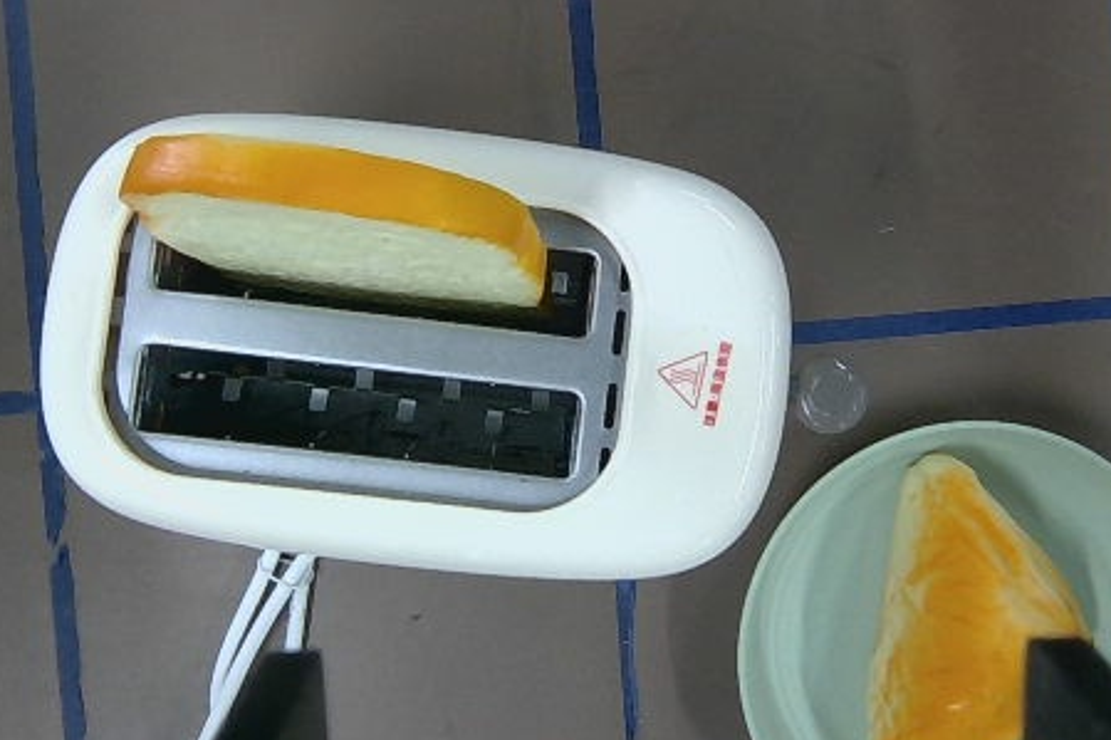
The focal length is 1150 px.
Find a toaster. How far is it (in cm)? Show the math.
Pixel: (590, 431)
Edge pixels: (45, 302), (784, 391)
Size in the image = sqrt((784 - 45)^2 + (391 - 302)^2) = 744 px
Actual size ≈ 21.8 cm
Depth = focal length * actual size / size in the image = 1150 * 21.8 / 744 = 33.7 cm
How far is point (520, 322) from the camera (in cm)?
35.9
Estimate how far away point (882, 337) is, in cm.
50.3
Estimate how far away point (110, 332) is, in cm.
33.8
